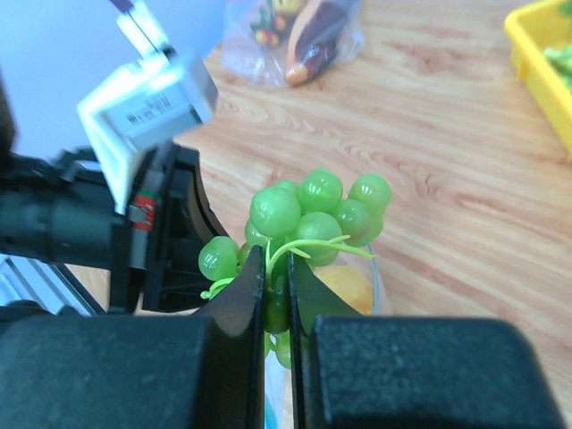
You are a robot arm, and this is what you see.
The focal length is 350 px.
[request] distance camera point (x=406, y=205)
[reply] Approximately 40.2 centimetres
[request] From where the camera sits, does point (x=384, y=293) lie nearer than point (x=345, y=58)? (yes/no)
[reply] Yes
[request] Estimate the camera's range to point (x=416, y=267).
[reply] Approximately 36.6 centimetres
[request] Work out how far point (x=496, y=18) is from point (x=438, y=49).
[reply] Approximately 8.8 centimetres
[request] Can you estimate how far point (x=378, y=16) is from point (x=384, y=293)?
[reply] Approximately 46.7 centimetres
